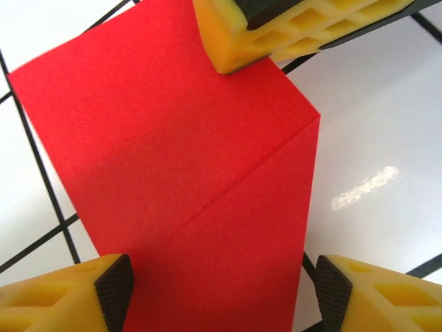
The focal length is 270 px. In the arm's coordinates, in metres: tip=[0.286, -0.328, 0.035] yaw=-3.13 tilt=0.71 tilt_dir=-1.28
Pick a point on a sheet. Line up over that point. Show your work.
Sheet: pixel (173, 159)
Going straight down, the gripper lands at: (229, 264)
Error right in the picture ≈ -0.019 m
Error up in the picture ≈ 0.038 m
Picture right, in the arm's axes = (cos(yaw), sin(yaw)) = (cos(-3.13), sin(-3.13)) = (-1.000, -0.012)
Picture up, in the arm's axes = (-sin(yaw), cos(yaw)) = (0.012, -1.000)
Move = error right * picture right + error up * picture up = -0.019 * (-1.000, -0.012) + 0.038 * (0.012, -1.000) = (0.019, -0.038) m
Goal = tip + move = (0.286, -0.328) + (0.019, -0.038) = (0.305, -0.366) m
Length of the move = sqrt(0.019^2 + (-0.038)^2) = 0.042 m
Already lined up (within 0.02 m)? 0.042 >= 0.02, so no
